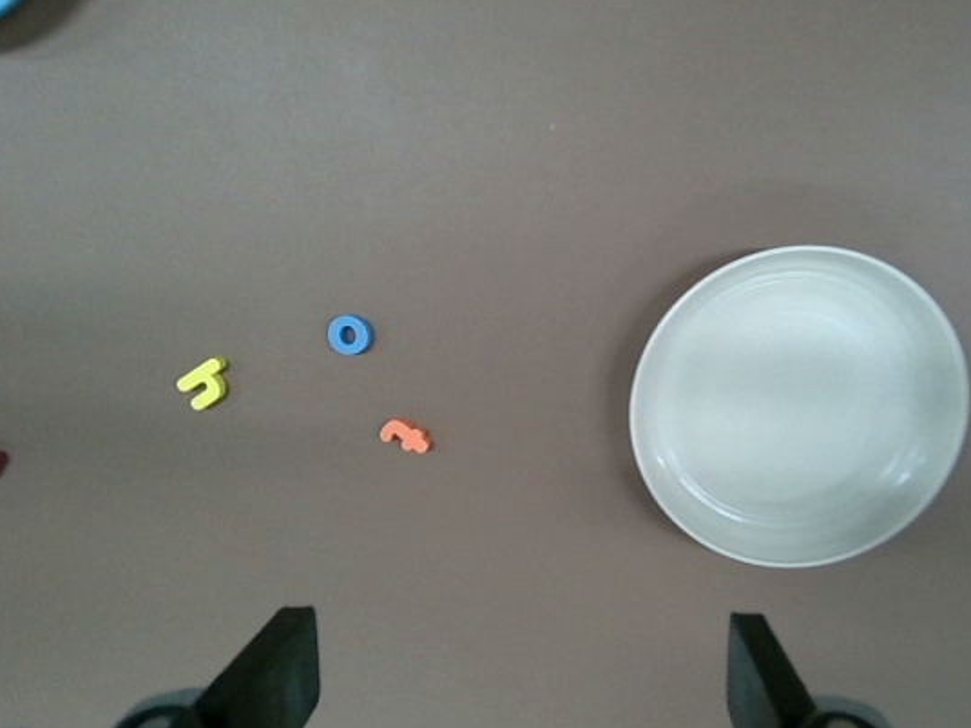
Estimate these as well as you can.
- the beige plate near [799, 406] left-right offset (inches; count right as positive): +6.0
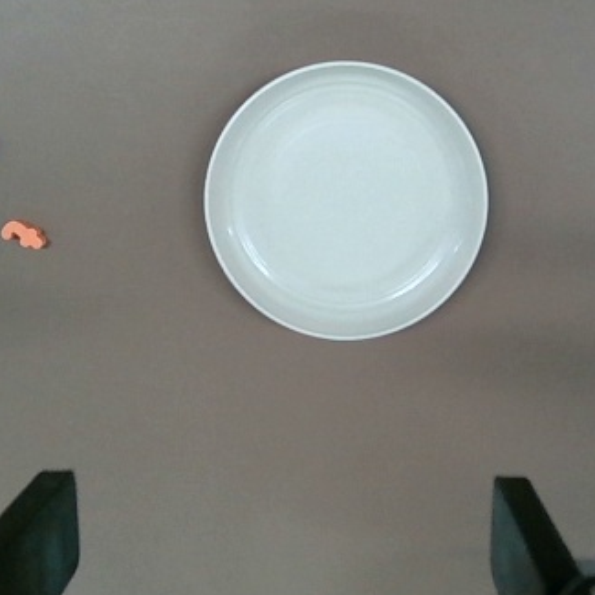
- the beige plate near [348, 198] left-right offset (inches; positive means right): +0.9
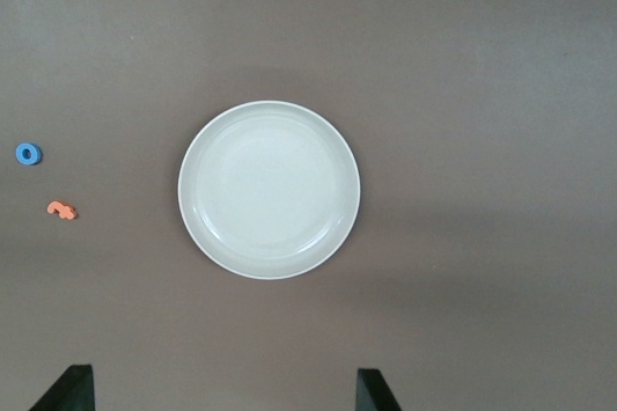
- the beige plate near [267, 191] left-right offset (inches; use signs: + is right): +1.0
